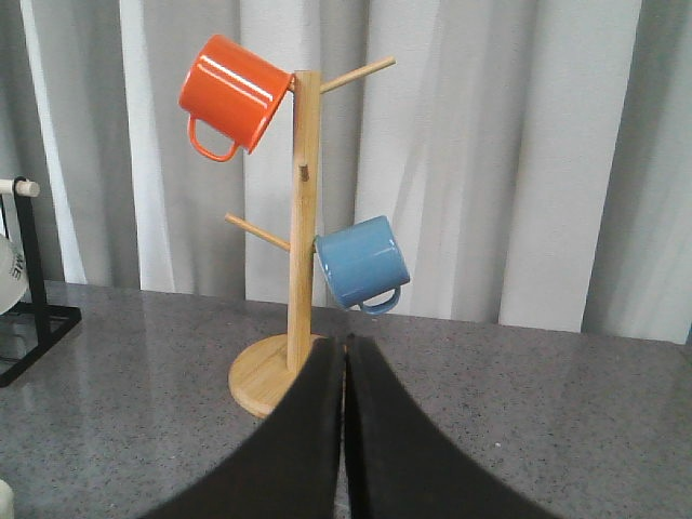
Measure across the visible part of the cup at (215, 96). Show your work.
Physical span ≈ 7.1 cm
Edge pixels: (185, 79), (266, 125)
Span in the image = sqrt((266 - 185)^2 + (125 - 79)^2) = 93 px
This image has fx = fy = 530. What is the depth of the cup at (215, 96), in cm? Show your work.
Distance from the camera = focal length * physical span / span in the image = 530 * 7.1 / 93 = 40.5 cm
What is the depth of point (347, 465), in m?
0.090
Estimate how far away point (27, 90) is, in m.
0.636
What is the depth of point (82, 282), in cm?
69.9
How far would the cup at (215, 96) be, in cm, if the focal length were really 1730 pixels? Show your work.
Distance from the camera = focal length * physical span / span in the image = 1730 * 7.1 / 93 = 132.1 cm
